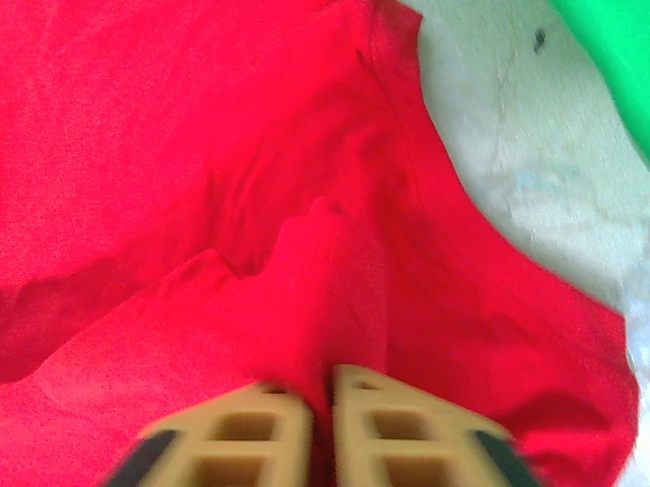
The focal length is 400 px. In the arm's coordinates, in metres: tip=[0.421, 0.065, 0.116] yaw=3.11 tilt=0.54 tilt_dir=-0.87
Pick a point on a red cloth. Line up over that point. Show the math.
Red cloth: at (177, 132)
Spot straight below the gripper: (404, 302)
Gap right in the picture ≈ -0.131 m
Gap up in the picture ≈ 0.086 m
Picture right, in the arm's axes = (cos(yaw), sin(yaw)) = (cos(3.11), sin(3.11)) = (-1.000, 0.032)
Picture up, in the arm's axes = (-sin(yaw), cos(yaw)) = (-0.032, -1.000)
Move = gap right · picture right + gap up · picture up = -0.131 · (-1.000, 0.032) + 0.086 · (-0.032, -1.000) = (0.128, -0.090) m
New position = tip + move = (0.421, 0.065) + (0.128, -0.090) = (0.549, -0.025) m
Distance to move = √(0.128² + (-0.090)²) = 0.156 m
Lined up already (within 0.02 m)? 0.156 ≥ 0.02, so no
